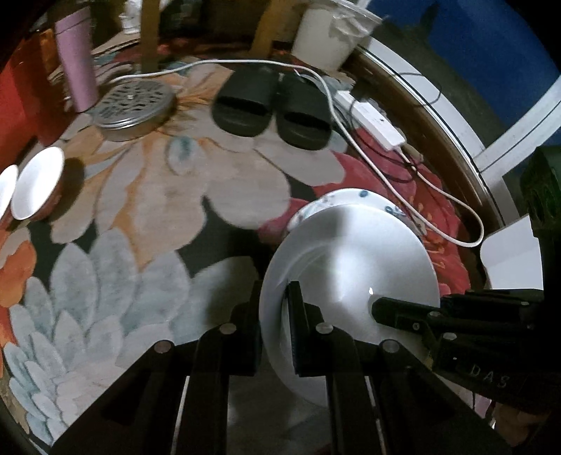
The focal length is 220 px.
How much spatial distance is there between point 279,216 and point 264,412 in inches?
8.94

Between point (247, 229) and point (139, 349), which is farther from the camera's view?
point (247, 229)

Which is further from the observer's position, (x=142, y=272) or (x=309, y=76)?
(x=309, y=76)

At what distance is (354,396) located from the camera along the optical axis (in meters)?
0.05

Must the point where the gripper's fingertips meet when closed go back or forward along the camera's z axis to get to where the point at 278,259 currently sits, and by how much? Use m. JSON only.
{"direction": "back", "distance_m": 0.030}

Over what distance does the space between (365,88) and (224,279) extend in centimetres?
46.8

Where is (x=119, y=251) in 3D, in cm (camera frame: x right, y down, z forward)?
(-17.3, 2.0, 18.6)

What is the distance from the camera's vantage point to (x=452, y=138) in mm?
393

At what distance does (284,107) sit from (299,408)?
0.40 m

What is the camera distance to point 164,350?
0.06 metres

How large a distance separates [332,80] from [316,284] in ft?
1.90

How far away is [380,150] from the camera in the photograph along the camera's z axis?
0.39m

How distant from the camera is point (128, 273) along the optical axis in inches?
7.19

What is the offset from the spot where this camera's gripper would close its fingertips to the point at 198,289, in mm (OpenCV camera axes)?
(-81, 21, 71)

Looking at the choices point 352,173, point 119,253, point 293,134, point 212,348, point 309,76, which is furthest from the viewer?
point 309,76

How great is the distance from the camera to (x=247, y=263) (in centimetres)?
22.7

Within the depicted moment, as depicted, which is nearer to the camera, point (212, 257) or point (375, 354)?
point (375, 354)

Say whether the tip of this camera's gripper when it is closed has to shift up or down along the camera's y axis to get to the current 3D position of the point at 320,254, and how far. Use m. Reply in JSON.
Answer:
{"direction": "up", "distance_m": 0.022}

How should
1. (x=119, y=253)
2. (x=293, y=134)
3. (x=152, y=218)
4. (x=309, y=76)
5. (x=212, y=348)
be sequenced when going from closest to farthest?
(x=212, y=348), (x=119, y=253), (x=152, y=218), (x=293, y=134), (x=309, y=76)

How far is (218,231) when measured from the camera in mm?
231

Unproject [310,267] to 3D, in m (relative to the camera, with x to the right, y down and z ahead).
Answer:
(0.019, 0.021, 0.130)

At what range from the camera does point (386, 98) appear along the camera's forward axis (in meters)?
0.49

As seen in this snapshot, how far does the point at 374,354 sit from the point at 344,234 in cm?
7.5

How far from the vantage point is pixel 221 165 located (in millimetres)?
264

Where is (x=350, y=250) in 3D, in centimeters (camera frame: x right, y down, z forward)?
(4.4, 1.1, 13.2)

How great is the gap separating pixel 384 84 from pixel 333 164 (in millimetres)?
424

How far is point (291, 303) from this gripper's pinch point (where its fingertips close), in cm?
3.3
